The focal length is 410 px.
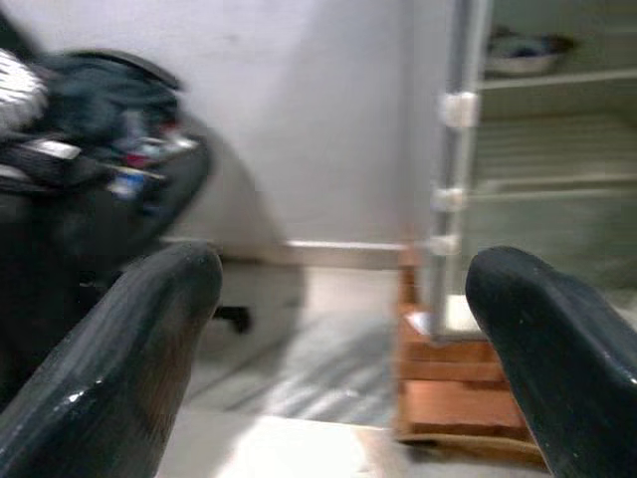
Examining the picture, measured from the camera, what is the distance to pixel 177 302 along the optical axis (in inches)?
2.97

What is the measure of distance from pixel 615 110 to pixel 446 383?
600 millimetres

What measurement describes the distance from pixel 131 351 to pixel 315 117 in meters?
0.965

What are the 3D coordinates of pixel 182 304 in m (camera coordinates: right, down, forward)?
(-0.026, 0.012, 0.077)

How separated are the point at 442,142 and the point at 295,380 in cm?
66.0

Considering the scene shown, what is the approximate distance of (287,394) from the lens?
91.5 centimetres

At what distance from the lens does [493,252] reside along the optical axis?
0.093 meters

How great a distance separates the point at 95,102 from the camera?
79.4 centimetres

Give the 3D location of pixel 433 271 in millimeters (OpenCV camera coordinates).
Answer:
(180, 49, 639)

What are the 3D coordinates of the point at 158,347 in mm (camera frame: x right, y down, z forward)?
(-27, 18, 67)

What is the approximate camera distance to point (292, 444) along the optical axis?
0.828m

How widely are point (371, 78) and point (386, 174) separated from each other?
0.244 meters

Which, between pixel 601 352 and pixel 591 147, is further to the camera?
pixel 591 147

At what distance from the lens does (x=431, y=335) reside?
739mm

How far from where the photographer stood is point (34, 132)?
2.311 feet

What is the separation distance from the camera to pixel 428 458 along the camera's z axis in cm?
78.6

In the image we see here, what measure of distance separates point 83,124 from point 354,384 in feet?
2.573

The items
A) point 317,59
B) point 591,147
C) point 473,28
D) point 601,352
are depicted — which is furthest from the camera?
point 317,59

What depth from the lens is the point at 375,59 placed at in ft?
2.902

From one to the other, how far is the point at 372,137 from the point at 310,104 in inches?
6.75

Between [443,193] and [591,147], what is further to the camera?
[591,147]

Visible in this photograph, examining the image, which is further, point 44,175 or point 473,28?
point 44,175

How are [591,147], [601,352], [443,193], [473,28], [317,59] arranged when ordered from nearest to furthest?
[601,352], [473,28], [443,193], [591,147], [317,59]
